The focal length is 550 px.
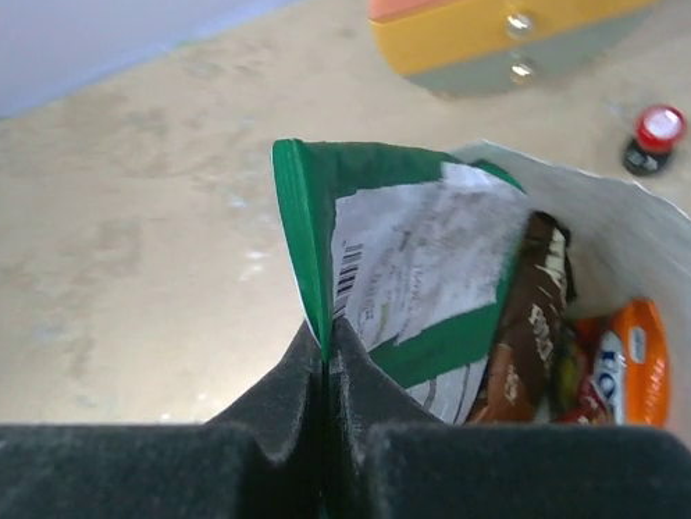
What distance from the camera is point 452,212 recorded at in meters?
0.206

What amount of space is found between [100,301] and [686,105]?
0.686 metres

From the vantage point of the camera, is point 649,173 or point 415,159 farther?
point 649,173

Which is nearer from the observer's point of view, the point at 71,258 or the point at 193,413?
the point at 193,413

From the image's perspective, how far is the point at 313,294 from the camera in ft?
0.388

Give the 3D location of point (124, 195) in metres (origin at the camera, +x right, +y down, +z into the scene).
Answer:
(-0.291, -0.084, 0.712)

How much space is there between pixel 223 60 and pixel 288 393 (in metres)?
0.689

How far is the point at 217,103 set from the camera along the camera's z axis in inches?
27.24

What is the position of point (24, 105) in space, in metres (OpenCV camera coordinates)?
(-0.484, -0.233, 0.807)

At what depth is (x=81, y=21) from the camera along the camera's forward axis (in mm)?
680

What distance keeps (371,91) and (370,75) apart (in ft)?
0.064

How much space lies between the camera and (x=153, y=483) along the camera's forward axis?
31 millimetres

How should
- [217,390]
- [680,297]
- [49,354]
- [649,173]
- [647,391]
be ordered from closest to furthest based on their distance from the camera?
[680,297]
[647,391]
[649,173]
[217,390]
[49,354]

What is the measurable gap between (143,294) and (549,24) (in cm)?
52.7

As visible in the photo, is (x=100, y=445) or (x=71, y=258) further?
(x=71, y=258)

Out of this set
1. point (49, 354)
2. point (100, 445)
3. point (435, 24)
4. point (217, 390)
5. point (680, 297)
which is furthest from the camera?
point (49, 354)

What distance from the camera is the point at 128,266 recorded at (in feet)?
2.255

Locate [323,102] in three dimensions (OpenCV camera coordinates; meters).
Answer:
(-0.026, -0.184, 0.642)

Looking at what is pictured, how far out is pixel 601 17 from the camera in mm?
452

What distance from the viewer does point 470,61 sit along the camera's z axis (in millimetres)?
497

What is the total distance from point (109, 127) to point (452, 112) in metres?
0.469

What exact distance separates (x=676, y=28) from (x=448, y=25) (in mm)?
253

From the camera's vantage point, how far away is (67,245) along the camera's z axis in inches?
28.68
